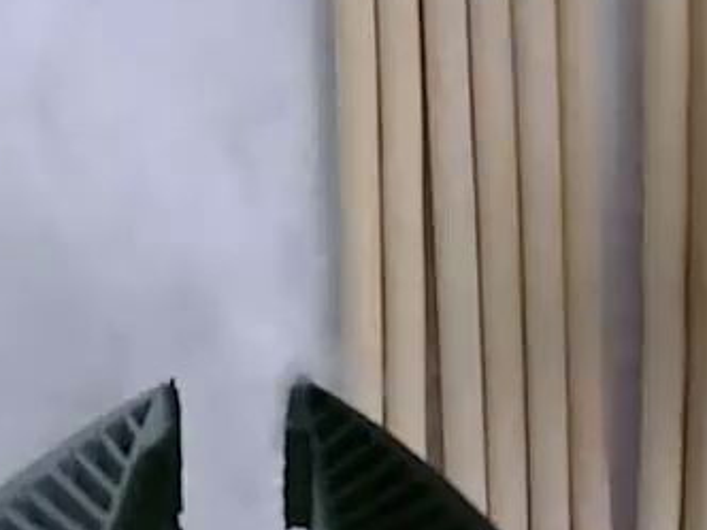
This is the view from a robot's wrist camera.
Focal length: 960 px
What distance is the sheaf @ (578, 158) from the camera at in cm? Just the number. 14.4
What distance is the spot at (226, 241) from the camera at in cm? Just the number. 14.4
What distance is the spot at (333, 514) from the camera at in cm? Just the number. 10.4
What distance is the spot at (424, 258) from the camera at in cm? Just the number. 14.7
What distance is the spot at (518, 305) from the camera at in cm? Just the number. 14.6
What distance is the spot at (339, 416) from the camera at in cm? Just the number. 12.0
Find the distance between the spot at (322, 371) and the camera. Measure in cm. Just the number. 14.8
